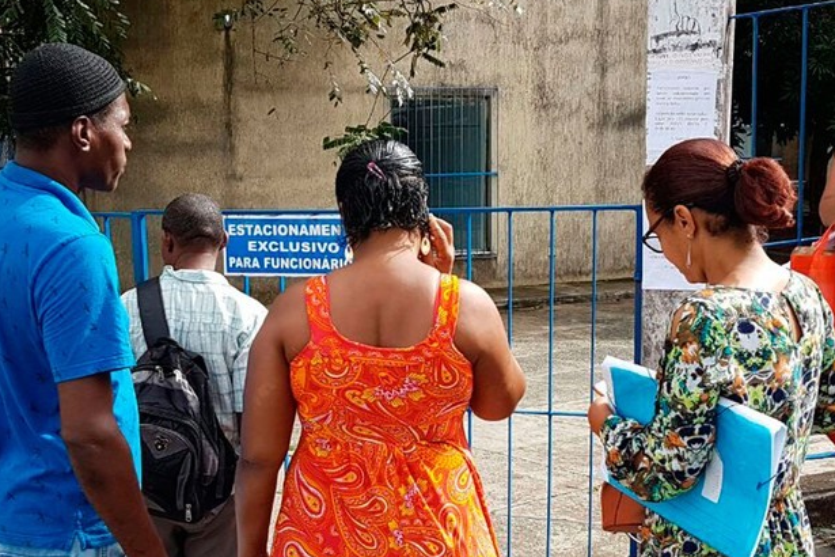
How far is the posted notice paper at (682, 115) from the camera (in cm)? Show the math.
Edges: (652, 69), (652, 164)
Physical size: about 27.9 cm
Size in pixels = 164 - 69 = 95 px
Focal length: about 1020 px
Depth = focal length * physical size / size in pixels = 1020 * 27.9 / 95 = 299.6 cm
